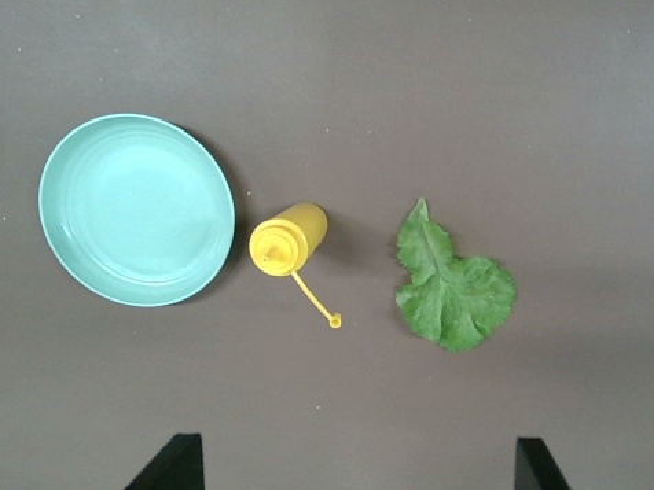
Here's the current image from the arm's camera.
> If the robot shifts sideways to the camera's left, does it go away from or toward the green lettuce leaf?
Away from.
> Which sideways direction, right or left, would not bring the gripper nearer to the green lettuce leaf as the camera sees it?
Left.
